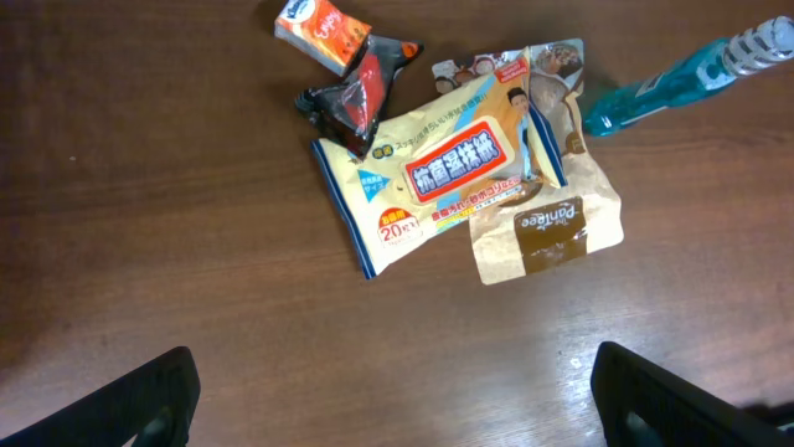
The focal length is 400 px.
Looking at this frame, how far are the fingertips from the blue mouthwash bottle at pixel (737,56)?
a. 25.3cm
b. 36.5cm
b
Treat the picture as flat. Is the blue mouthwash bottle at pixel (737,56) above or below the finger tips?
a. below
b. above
b
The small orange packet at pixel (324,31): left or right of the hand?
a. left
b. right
a
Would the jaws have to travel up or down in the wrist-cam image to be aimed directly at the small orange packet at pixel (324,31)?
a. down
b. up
b
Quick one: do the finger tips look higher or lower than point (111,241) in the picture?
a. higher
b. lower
b
